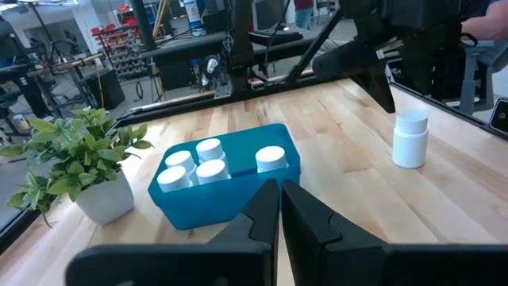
To make space for a caption beside the plant at (85, 150), away from the bottle at (409, 131), should the image be padded on the right or left edge?
left

From the camera's spot, on which side of the bottle at (409, 131) should I tell someone to look for the plant at (85, 150), left or right?
left

